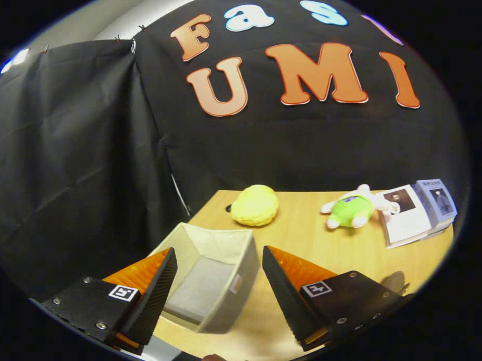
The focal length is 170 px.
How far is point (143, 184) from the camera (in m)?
0.888
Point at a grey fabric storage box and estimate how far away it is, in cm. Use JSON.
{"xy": [217, 254], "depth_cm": 40.5}
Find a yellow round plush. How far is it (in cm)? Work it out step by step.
Pixel: (254, 207)
Endpoints: (231, 205), (278, 205)
Apparent size = 278 - 231 = 47 px
True size ≈ 14.7 cm
Depth = focal length × true size / apparent size = 170 × 14.7 / 47 = 53.2 cm
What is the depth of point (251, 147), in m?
0.775
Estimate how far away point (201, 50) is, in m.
0.625
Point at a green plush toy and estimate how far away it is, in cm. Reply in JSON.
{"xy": [350, 210], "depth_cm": 34.6}
